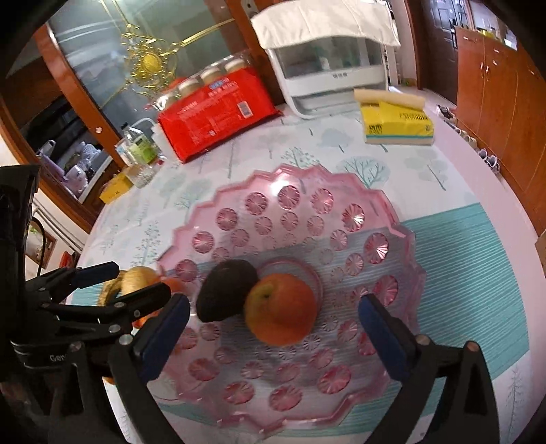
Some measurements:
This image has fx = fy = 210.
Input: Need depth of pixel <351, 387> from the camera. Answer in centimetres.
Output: 11.2 cm, roughly.
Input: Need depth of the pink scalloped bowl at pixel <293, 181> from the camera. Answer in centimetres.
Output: 24.9 cm, roughly.
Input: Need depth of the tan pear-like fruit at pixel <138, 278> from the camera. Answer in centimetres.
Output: 23.8 cm, roughly.
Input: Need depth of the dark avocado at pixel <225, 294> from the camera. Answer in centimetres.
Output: 19.6 cm, roughly.
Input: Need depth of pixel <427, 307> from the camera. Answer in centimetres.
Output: 16.7 cm, roughly.
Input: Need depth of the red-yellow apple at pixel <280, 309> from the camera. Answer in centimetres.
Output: 16.6 cm, roughly.
